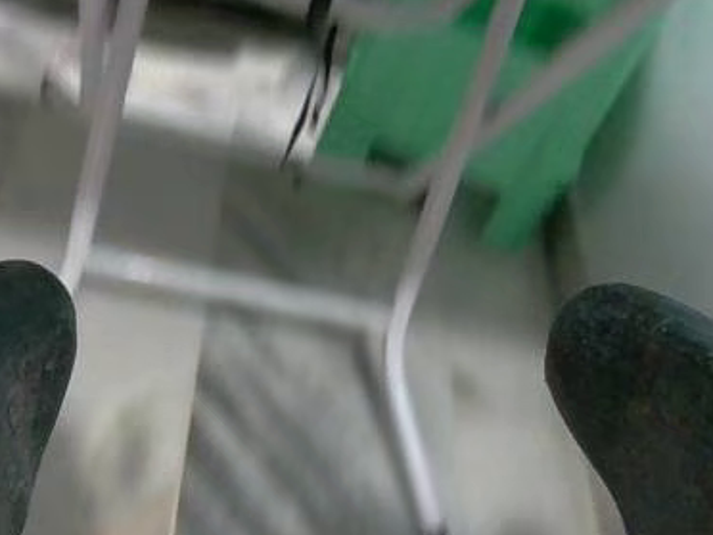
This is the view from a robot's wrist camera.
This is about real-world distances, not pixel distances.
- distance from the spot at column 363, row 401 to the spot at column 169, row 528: 27.6 centimeters
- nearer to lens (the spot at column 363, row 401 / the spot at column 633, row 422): the spot at column 633, row 422
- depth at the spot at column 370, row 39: 98.6 centimeters
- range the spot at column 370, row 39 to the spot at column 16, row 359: 95.9 centimeters
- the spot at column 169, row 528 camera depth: 77.4 centimeters
